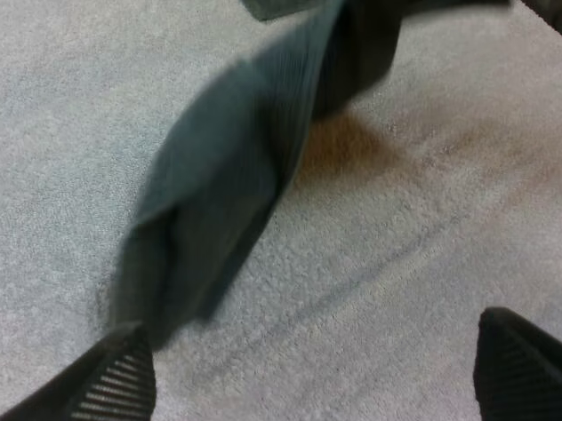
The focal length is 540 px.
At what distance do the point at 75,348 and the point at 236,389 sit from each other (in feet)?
0.339

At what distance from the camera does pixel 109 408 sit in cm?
8.2

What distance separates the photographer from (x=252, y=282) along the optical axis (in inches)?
15.12

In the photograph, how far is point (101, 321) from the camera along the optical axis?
35.0 centimetres

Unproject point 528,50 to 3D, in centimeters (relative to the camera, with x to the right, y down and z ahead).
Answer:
(26.9, -17.4, 59.0)

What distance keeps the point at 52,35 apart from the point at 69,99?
0.070 meters

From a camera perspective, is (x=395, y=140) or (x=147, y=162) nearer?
(x=147, y=162)

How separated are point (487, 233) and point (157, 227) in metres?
0.267

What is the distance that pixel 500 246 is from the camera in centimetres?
44.5

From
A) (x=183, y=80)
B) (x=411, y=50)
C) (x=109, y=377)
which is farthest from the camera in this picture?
(x=411, y=50)

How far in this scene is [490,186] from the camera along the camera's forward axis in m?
0.477

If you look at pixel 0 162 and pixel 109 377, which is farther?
pixel 0 162

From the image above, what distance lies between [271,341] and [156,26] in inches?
11.95

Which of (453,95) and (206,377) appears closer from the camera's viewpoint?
(206,377)

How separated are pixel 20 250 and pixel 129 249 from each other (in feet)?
0.224

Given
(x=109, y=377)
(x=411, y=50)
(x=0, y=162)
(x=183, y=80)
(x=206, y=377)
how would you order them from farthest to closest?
1. (x=411, y=50)
2. (x=183, y=80)
3. (x=0, y=162)
4. (x=206, y=377)
5. (x=109, y=377)

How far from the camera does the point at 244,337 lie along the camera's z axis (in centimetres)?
36.2

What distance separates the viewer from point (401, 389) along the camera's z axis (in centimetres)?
36.6

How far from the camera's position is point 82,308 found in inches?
13.86

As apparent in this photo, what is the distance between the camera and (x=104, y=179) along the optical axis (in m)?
0.403

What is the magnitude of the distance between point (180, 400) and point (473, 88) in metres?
0.403

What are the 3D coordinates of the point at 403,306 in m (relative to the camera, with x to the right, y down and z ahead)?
(0.090, 0.071, 0.398)

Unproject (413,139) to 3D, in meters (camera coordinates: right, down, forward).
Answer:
(0.120, -0.064, 0.487)
